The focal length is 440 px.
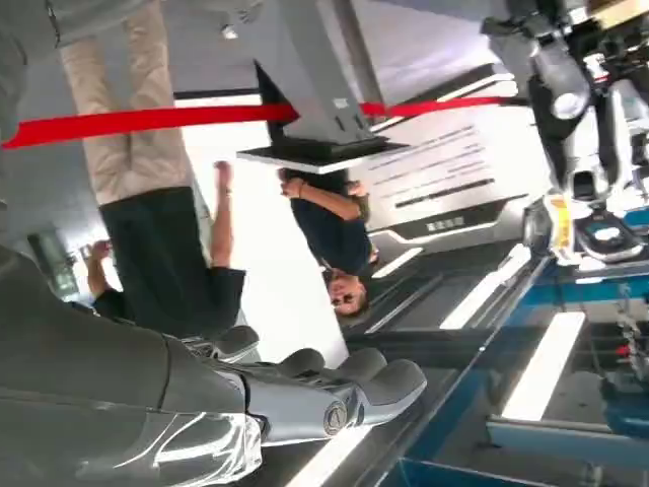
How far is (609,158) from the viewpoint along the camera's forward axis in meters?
1.606

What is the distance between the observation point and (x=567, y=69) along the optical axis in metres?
1.479

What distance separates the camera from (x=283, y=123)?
136.7cm

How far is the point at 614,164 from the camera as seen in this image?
5.283 feet

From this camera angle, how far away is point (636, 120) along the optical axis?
11.434ft

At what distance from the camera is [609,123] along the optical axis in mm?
1609

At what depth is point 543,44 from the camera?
1.499 meters
